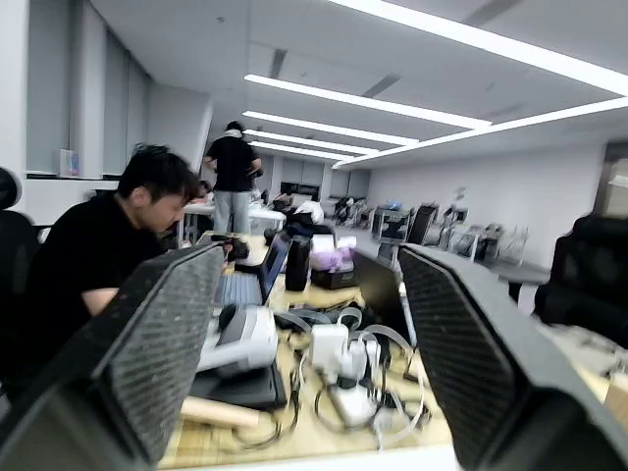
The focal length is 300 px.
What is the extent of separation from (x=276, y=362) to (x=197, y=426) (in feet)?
0.619

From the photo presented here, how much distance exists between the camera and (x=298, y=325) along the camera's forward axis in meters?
0.826

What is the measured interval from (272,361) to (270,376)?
0.029 m

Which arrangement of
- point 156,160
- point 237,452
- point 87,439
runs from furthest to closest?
1. point 156,160
2. point 237,452
3. point 87,439

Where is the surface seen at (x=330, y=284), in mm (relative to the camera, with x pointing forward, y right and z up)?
(1210, 73, -170)

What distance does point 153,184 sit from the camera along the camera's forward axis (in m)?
0.859

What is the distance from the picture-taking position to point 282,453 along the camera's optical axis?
44.5 cm

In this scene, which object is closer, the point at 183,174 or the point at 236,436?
the point at 236,436

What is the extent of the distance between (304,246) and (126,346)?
1.095 m

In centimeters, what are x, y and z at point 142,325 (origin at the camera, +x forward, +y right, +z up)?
(5.8, -3.3, -1.6)

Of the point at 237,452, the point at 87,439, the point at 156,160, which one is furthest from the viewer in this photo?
the point at 156,160

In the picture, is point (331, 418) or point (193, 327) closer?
point (193, 327)

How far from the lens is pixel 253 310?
0.643 m

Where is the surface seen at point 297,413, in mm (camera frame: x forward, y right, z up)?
(523, -25, -301)

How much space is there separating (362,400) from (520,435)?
55.4cm

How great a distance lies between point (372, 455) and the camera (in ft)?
1.480

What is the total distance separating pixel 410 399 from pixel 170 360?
0.633 m

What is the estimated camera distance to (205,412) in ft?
1.556

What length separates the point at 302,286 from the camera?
1.155 m

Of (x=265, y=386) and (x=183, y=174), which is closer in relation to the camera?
(x=265, y=386)

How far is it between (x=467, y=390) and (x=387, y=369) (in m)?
0.697

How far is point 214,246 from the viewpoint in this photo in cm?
9.2

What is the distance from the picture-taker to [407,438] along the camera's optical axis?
0.496m
